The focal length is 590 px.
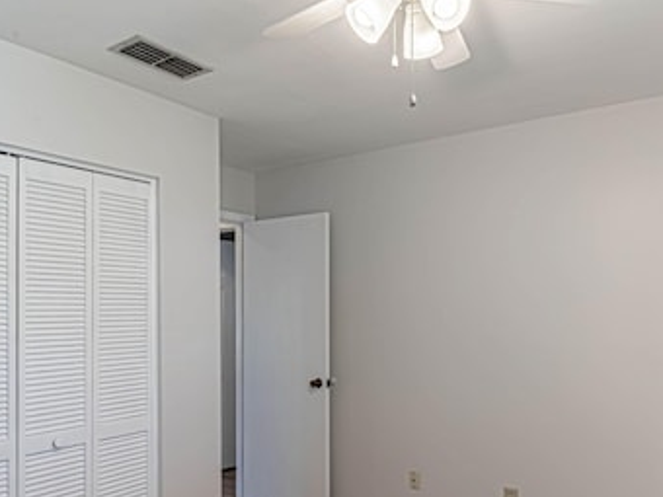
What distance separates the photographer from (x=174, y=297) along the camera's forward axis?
2993mm

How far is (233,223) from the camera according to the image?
441 centimetres

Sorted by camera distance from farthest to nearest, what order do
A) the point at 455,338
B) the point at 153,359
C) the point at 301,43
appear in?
the point at 455,338, the point at 153,359, the point at 301,43

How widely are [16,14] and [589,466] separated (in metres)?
3.17

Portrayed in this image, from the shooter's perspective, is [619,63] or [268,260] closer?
[619,63]

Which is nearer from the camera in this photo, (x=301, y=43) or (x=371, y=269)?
(x=301, y=43)

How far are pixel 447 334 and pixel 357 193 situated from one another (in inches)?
44.2

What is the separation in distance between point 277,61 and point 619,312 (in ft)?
6.63

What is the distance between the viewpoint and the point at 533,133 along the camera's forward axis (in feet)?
10.6

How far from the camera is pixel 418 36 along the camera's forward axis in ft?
5.83

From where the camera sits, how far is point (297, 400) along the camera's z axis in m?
4.02

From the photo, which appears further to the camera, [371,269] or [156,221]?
[371,269]

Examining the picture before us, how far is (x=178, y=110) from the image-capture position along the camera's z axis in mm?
3094

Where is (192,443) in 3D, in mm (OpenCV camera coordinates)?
(-700, 995, 3010)

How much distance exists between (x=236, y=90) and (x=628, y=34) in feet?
5.55

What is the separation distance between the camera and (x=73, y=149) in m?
2.64

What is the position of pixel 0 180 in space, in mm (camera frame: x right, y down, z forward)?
(-1264, -252, 2456)

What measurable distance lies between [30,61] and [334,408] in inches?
103

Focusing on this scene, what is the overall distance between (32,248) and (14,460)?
0.84m

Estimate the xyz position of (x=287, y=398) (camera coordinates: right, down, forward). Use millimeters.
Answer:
(-295, 1045, 4073)

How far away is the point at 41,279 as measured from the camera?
2.53 metres

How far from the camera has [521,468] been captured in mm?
3123

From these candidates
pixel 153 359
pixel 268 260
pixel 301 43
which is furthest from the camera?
pixel 268 260
